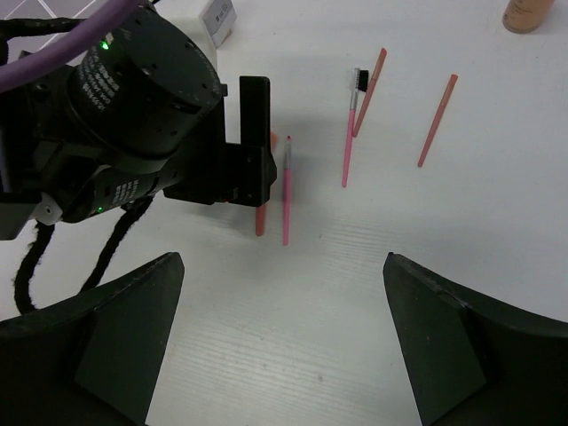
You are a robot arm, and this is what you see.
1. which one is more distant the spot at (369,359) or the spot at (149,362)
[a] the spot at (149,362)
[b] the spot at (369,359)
b
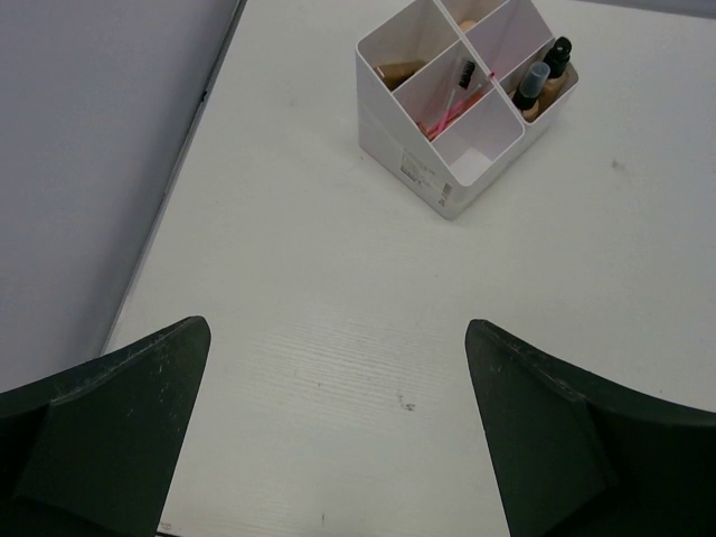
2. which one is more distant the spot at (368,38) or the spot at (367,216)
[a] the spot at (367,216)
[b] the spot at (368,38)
a
